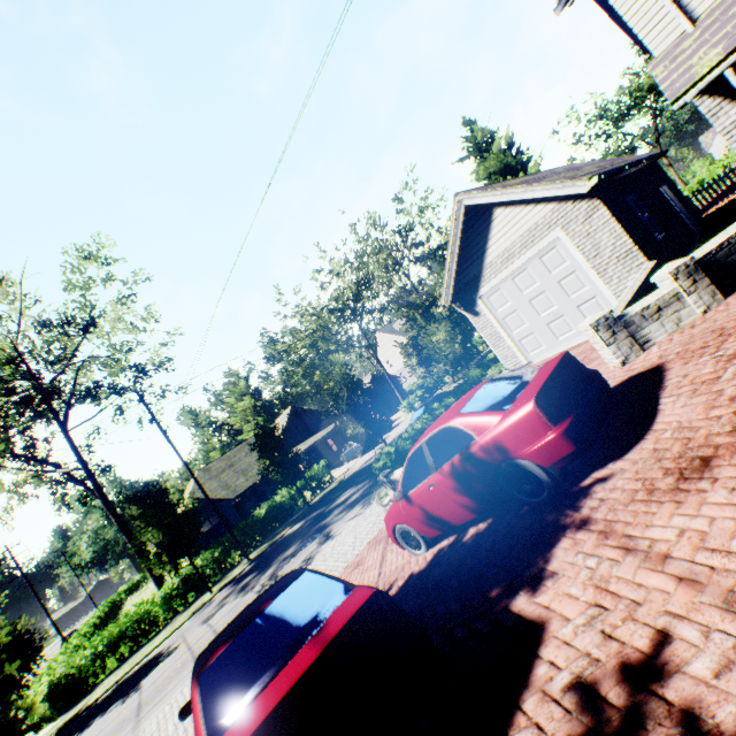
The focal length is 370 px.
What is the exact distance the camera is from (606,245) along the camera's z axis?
32.3 feet

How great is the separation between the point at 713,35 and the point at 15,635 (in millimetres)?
28843

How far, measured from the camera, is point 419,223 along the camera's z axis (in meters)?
43.3

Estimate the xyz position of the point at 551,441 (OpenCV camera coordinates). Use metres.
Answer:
(2.11, 0.84, 4.24)

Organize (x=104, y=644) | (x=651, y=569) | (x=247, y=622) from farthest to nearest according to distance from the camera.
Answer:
(x=104, y=644) → (x=247, y=622) → (x=651, y=569)

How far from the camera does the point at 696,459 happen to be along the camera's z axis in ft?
10.6

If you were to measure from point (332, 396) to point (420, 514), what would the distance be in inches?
449

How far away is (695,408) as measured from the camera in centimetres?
382

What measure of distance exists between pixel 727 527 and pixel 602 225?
9.45m

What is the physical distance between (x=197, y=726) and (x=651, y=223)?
15.1 meters

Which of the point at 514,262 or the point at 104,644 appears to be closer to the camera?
the point at 514,262

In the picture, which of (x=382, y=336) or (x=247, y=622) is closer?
(x=247, y=622)

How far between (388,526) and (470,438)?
315 centimetres

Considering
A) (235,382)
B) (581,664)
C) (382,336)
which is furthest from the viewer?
(235,382)

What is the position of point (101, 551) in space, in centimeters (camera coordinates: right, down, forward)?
(-5408, 3726, 7475)

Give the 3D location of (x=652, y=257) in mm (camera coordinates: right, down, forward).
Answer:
(7571, -2952, 9789)

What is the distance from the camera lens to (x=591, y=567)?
318 cm

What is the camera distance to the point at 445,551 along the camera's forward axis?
5902mm

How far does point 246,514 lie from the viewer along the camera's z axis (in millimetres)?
33969

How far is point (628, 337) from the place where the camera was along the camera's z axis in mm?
6141

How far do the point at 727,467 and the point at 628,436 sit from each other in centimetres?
155

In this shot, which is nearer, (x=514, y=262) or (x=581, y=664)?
(x=581, y=664)

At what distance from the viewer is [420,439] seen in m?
6.05
